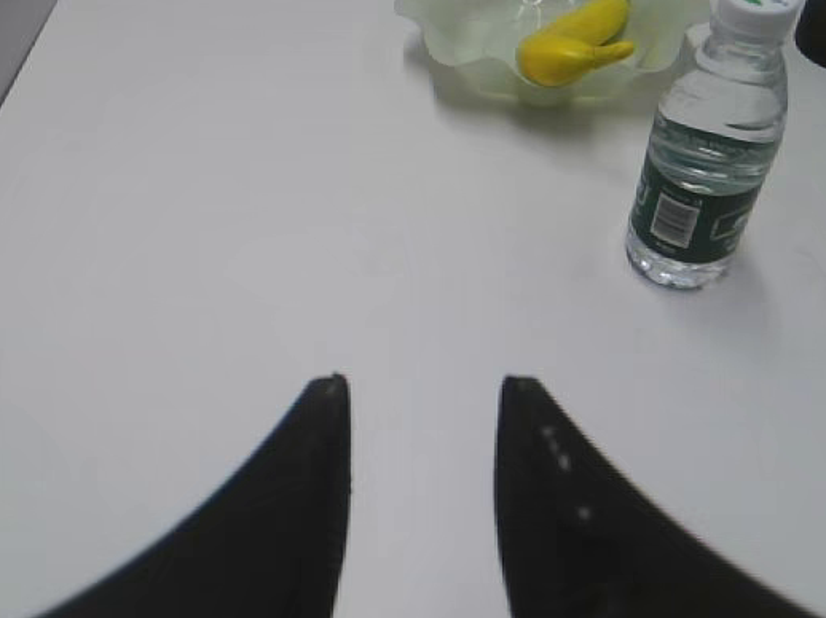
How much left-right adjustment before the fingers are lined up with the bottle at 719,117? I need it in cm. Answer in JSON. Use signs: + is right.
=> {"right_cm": 13.9}
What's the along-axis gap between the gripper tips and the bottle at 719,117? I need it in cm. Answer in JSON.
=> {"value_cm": 25.4}
